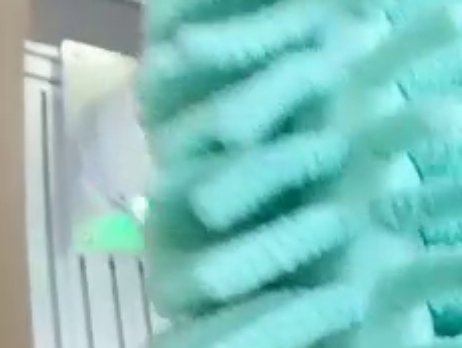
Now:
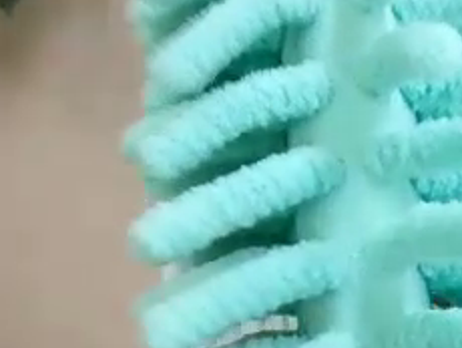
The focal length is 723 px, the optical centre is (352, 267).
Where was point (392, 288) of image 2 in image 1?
moved
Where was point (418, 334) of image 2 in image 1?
moved
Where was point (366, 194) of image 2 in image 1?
moved
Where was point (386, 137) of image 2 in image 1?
moved
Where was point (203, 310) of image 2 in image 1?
moved
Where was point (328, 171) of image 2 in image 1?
moved
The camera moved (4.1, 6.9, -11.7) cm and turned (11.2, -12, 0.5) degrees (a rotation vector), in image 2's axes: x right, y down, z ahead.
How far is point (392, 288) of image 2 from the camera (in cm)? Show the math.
In image 1: it moved, so can't triangulate
Estimated depth ≈ 9.8 cm
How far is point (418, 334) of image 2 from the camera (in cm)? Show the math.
In image 1: it moved, so can't triangulate
Estimated depth ≈ 9.7 cm
